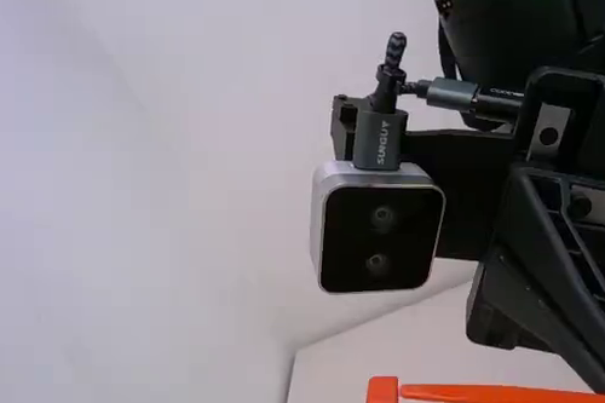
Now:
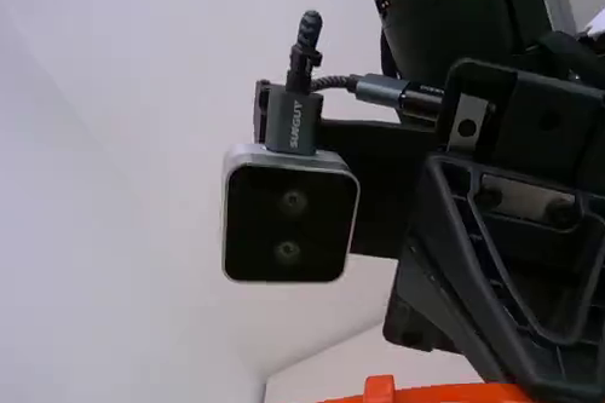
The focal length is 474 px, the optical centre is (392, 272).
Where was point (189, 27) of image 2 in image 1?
[235, 6]
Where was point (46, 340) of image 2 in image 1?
[94, 303]
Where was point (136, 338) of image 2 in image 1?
[174, 307]
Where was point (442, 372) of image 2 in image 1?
[468, 357]
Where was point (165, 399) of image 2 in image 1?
[199, 367]
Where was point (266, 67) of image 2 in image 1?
[308, 47]
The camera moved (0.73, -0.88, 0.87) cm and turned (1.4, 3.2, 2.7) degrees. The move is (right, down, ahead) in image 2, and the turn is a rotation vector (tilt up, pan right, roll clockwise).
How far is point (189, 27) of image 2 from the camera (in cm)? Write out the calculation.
In image 1: (235, 6)
Lens distortion: small
With the camera's turn undone = (235, 6) rotated by (-1.4, -3.2, -2.7) degrees = (195, 24)
Parallax in x = 195 - 189 = 6 px, too small to triangulate
Depth ≈ 74.6 cm
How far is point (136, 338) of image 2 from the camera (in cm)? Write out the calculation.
In image 1: (174, 307)
Lens distortion: small
With the camera's turn undone = (174, 307) rotated by (-1.4, -3.2, -2.7) degrees = (143, 331)
Parallax in x = 143 - 136 = 7 px, too small to triangulate
Depth ≈ 66.4 cm
